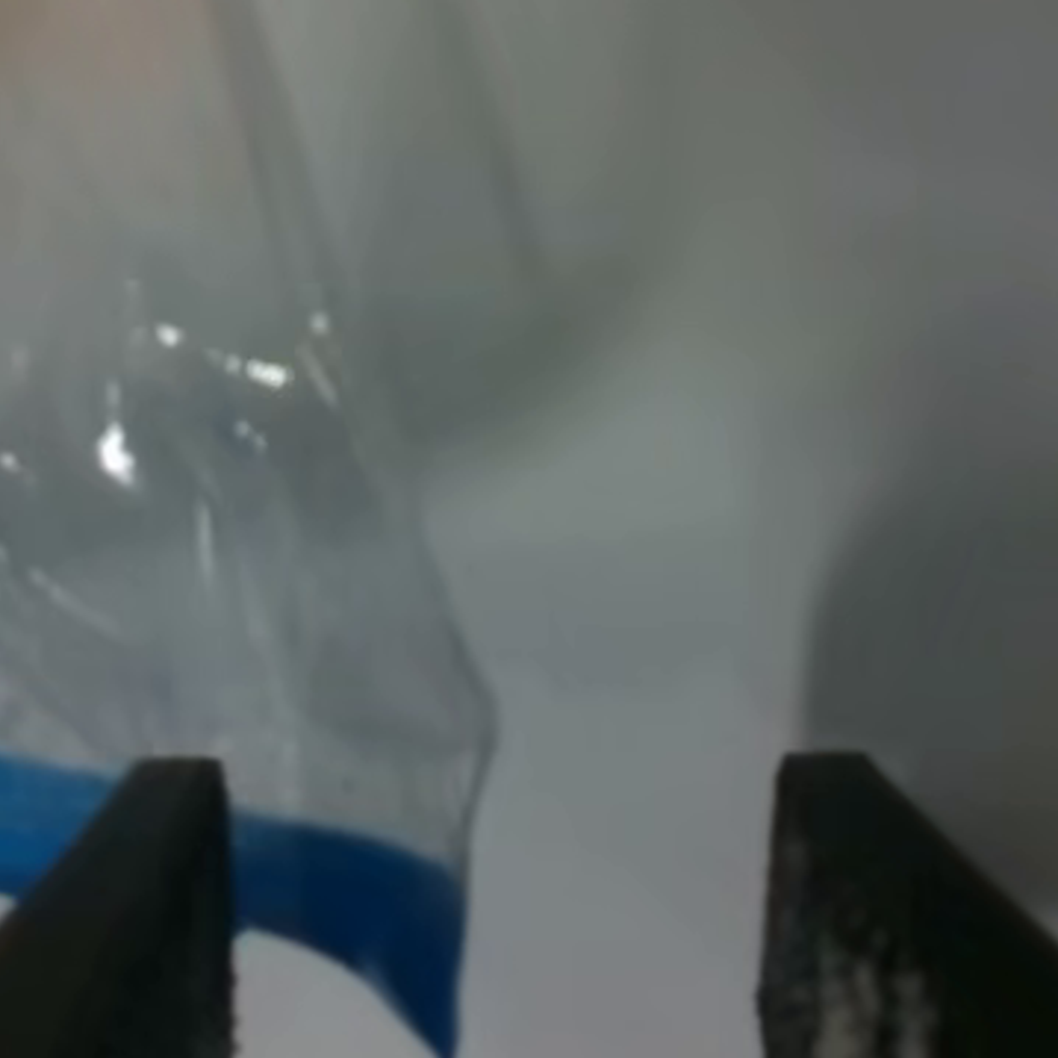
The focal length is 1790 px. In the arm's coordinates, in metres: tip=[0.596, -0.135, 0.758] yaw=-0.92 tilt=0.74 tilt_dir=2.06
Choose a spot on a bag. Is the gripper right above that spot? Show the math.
Bag: at (45, 272)
Spot straight below the gripper: (651, 763)
Offset right in the picture ~ -0.077 m
Offset up in the picture ~ 0.026 m
Picture right, in the arm's axes = (cos(yaw), sin(yaw)) = (cos(-0.92), sin(-0.92)) = (0.606, -0.796)
Picture up, in the arm's axes = (-sin(yaw), cos(yaw)) = (0.796, 0.606)
Move = offset right * picture right + offset up * picture up = -0.077 * (0.606, -0.796) + 0.026 * (0.796, 0.606) = (-0.026, 0.077) m
Target = tip + move = (0.596, -0.135) + (-0.026, 0.077) = (0.570, -0.058) m
Length of the move = sqrt((-0.026)**2 + 0.077**2) = 0.081 m
Lined up (within 0.02 m)? 0.081 >= 0.02, so no
